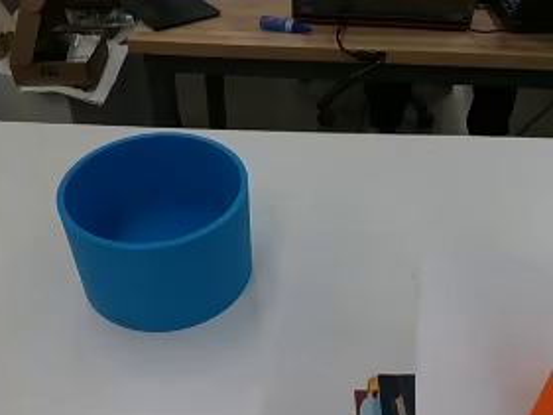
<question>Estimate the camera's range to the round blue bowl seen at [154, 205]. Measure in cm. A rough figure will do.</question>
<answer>About 63 cm from the camera.</answer>
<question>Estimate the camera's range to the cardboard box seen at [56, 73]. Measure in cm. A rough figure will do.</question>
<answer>About 151 cm from the camera.</answer>
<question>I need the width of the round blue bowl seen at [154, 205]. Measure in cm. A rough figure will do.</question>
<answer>The round blue bowl seen at [154, 205]: about 15 cm.</answer>
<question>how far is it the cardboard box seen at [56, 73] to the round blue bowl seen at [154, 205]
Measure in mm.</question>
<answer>Somewhere around 1028 mm.</answer>
